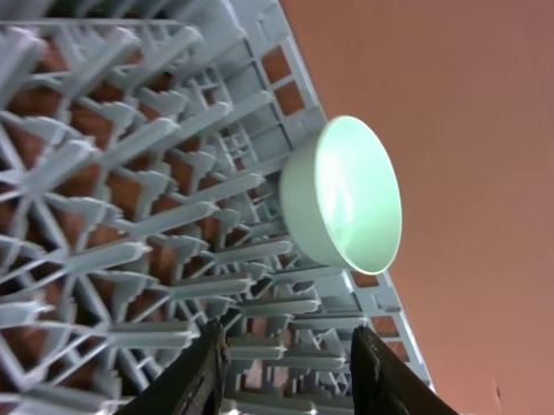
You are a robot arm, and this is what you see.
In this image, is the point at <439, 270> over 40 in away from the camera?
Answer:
no
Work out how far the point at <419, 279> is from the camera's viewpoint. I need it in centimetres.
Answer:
56.4 cm
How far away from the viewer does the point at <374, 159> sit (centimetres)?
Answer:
33.5 cm
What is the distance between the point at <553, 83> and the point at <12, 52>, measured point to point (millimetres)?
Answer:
475 mm
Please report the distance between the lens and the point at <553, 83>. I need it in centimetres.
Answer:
38.7 cm
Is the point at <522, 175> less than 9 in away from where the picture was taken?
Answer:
no
